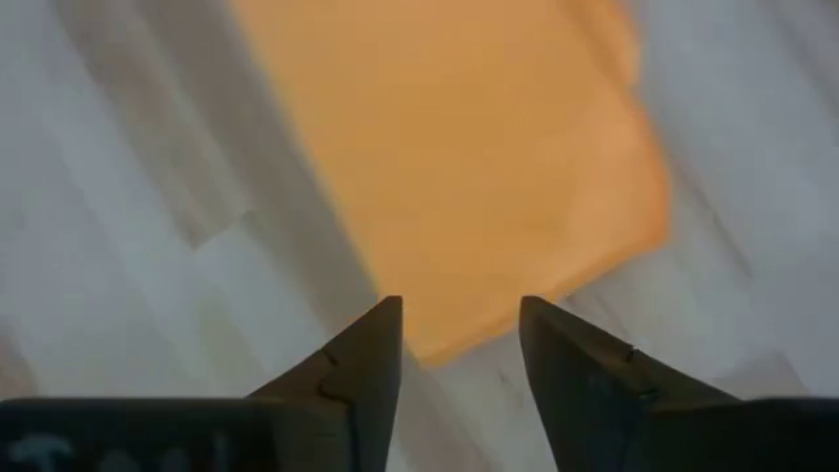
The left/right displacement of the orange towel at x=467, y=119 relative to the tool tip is 1cm to the right.
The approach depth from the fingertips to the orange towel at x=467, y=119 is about 11cm.
